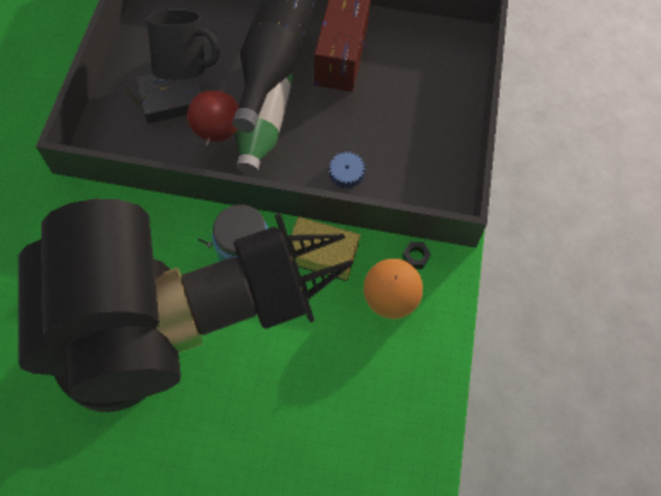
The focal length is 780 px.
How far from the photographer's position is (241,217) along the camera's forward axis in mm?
946

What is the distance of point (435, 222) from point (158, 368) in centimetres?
42.6

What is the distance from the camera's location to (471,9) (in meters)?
1.18

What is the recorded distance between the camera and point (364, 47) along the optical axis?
1.18 metres

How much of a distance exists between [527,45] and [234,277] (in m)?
1.53

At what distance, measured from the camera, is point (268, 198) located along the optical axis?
103.3 centimetres

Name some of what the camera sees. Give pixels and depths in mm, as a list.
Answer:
- box (342, 40): 1091 mm
- gear (345, 170): 1074 mm

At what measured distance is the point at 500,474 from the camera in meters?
1.61

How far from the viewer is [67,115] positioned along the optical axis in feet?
3.53

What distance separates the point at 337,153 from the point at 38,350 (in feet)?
1.69

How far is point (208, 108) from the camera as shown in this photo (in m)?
1.01

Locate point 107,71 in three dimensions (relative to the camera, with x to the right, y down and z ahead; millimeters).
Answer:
(-339, -269, 1156)

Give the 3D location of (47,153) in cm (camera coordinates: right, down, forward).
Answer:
(-38.0, -12.7, 103.3)

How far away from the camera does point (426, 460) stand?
0.95 metres
